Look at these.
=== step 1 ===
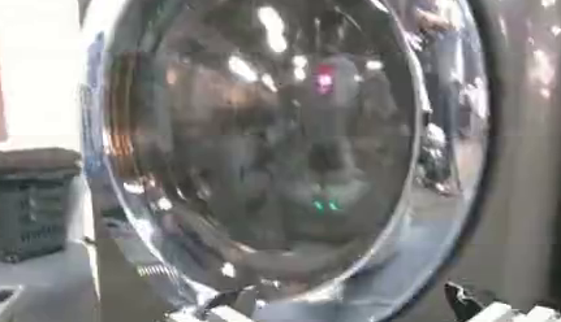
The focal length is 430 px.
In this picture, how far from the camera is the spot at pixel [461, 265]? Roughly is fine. 392 millimetres
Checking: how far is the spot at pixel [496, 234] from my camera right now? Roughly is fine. 375 millimetres
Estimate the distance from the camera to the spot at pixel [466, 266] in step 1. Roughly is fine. 390 millimetres
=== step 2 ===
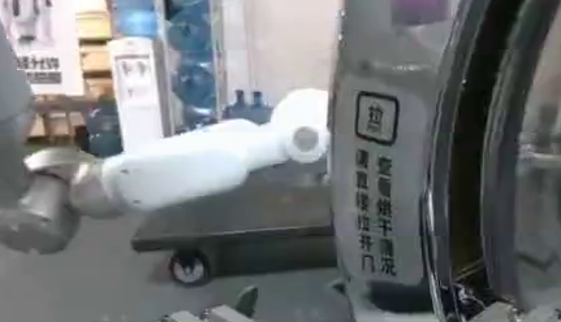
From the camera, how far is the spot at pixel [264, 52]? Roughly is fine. 3284 millimetres
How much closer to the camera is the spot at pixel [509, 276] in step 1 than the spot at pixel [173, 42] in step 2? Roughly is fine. 2715 millimetres
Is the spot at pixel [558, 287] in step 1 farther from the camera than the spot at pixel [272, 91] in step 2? no
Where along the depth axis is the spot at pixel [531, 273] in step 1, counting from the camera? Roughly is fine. 370 millimetres
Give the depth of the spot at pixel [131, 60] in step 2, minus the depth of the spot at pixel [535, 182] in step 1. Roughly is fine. 2835 millimetres
